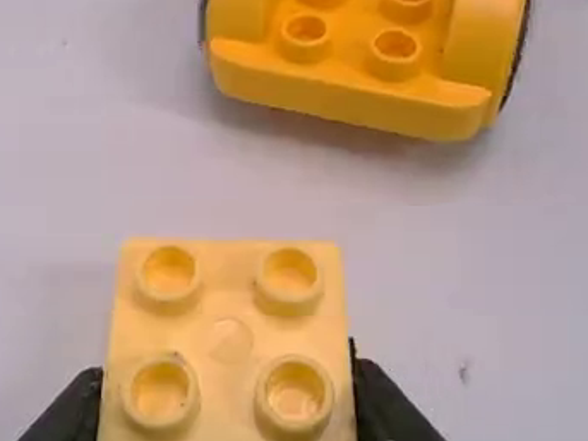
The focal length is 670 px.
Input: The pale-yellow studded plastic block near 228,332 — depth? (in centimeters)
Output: 9.1 centimeters
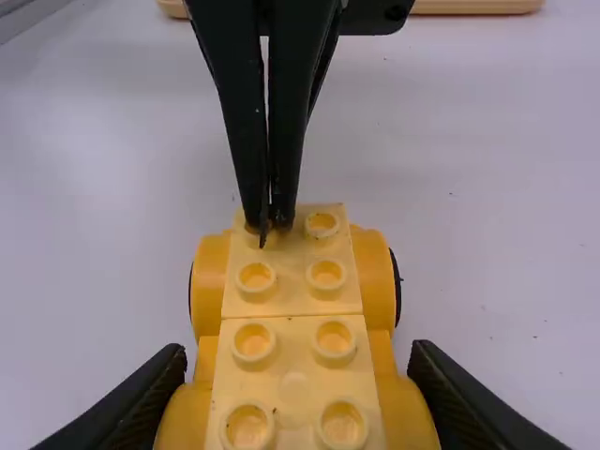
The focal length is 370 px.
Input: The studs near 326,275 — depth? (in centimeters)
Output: 9.0 centimeters
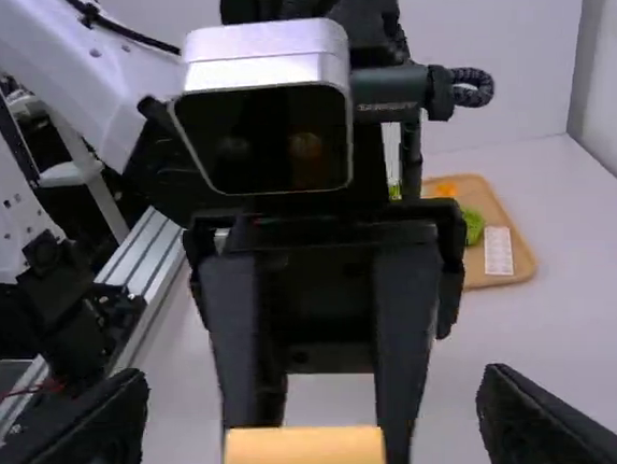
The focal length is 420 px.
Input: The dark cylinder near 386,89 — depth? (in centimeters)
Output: 11.2 centimeters
